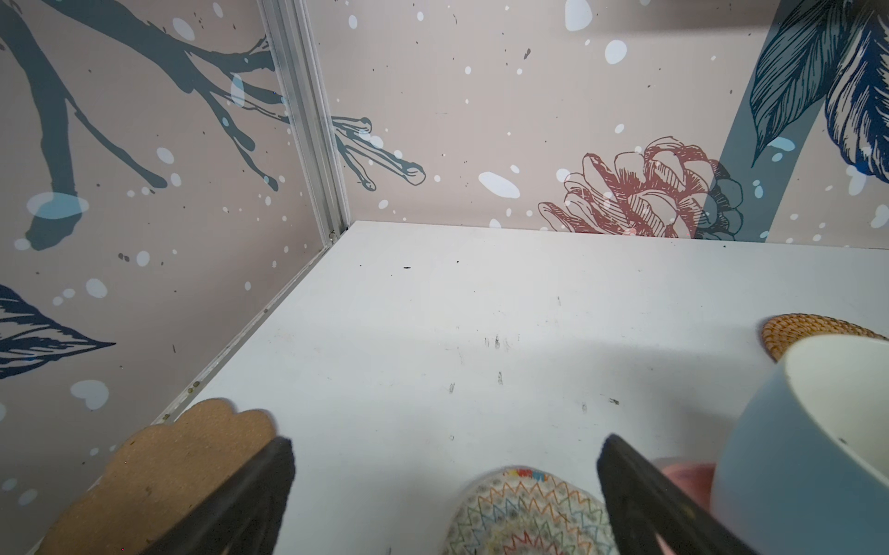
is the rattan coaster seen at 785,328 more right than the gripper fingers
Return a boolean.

true

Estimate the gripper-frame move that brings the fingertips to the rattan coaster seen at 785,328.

right: 30.2 cm; down: 7.6 cm; forward: 15.7 cm

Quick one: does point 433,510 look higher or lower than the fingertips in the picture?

lower

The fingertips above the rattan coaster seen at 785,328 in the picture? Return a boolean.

false

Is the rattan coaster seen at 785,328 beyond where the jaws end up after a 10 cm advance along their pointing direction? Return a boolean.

true

